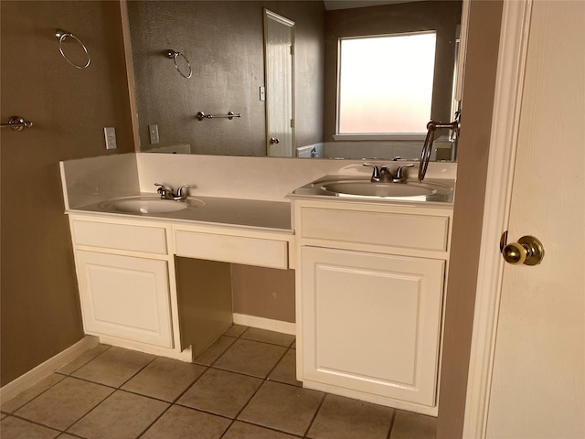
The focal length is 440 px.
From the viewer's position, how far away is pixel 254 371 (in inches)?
80.0

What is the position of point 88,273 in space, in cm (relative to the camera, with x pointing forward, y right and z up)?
(205, -95, -25)

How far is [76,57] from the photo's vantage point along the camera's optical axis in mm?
1983

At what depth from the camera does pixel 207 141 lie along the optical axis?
7.41ft

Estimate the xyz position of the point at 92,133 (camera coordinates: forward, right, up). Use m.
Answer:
(2.12, -0.96, 0.41)

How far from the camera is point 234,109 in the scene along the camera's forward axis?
7.30 ft

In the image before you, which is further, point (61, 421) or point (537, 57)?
point (61, 421)

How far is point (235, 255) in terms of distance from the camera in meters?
1.77

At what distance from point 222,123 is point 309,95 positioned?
1.57 ft

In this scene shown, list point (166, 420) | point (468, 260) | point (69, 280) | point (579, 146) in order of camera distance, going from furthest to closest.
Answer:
point (69, 280) → point (166, 420) → point (468, 260) → point (579, 146)

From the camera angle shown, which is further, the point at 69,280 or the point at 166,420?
the point at 69,280

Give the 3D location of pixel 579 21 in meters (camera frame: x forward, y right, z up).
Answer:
(0.80, 0.52, 0.36)

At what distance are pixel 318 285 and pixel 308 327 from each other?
0.62 feet

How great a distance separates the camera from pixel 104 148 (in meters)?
2.19

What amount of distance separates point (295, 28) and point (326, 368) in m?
1.51

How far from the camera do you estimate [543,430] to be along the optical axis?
3.21 feet

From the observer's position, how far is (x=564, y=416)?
3.07 ft

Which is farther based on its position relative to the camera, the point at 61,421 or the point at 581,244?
the point at 61,421

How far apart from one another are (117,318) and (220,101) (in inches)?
45.9

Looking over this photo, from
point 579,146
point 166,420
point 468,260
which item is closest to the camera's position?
point 579,146

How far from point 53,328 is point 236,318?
35.2 inches

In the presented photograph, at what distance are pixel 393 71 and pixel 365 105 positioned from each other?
19 centimetres

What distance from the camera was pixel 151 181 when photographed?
2.38m
